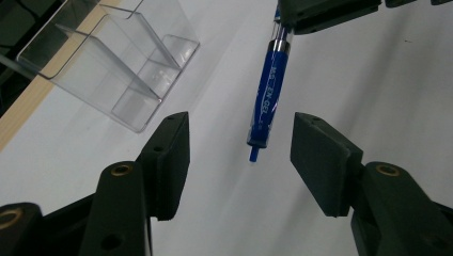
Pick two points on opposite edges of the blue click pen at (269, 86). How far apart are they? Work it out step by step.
Physical size ~ 7.3 cm
Edges: (253, 161), (284, 25)
Size in pixels = sqrt((284 - 253)**2 + (161 - 25)**2) = 139 px
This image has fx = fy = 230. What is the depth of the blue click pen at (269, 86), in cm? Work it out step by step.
Distance from the camera = focal length * physical size / size in pixels = 230 * 7.3 / 139 = 12.1 cm
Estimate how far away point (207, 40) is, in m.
0.271
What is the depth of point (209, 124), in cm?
22.5
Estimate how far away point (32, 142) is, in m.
0.289
